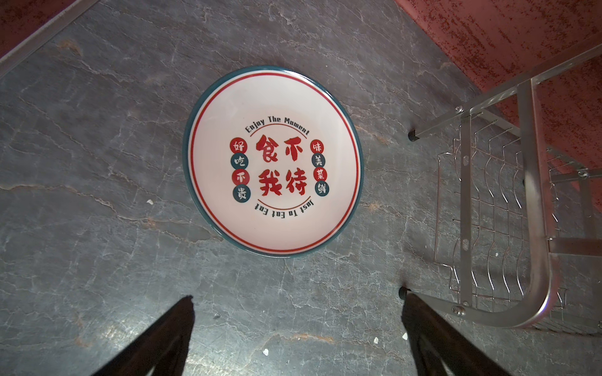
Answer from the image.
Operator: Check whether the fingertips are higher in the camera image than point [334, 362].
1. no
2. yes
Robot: 2
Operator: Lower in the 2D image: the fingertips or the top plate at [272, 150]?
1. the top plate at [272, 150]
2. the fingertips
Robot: 2
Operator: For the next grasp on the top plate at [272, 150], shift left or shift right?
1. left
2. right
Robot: 1
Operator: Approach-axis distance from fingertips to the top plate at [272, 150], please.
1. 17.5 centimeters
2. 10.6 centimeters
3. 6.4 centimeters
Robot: 1
